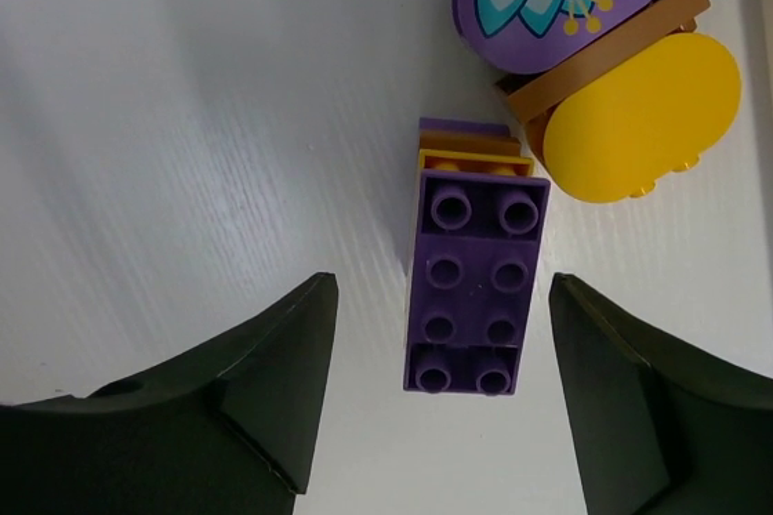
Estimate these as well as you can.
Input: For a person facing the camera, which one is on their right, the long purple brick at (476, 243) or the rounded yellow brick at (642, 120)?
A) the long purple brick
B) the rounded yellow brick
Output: A
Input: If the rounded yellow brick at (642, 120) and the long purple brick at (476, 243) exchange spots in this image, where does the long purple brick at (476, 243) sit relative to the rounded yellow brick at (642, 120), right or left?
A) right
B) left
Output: A
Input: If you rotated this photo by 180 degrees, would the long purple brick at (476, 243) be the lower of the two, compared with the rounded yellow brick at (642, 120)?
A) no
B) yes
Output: A
